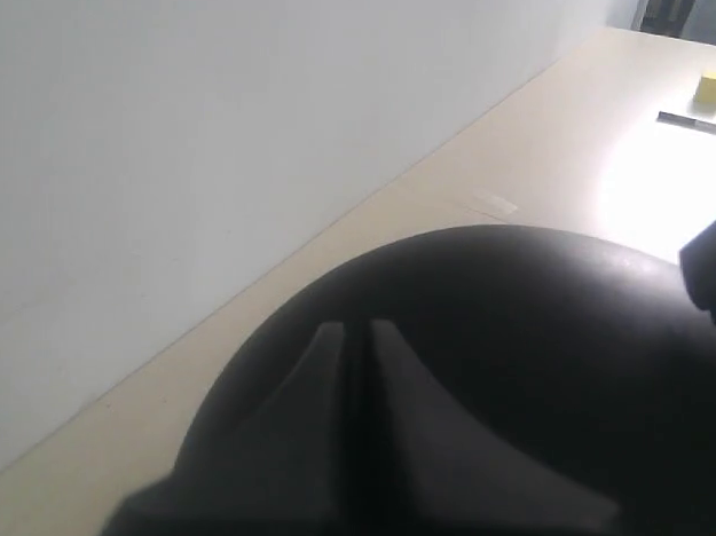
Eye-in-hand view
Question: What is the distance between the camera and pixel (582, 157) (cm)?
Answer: Depth: 103.3 cm.

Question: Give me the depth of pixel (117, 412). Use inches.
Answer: Roughly 22.6 in.

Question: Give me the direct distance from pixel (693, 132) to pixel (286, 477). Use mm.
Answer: Roughly 1294 mm.

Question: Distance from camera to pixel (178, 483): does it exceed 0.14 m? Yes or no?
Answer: No.

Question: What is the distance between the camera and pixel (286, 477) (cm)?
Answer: Somewhere near 6.2 cm.

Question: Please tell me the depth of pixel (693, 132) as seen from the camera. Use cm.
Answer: About 112.4 cm.

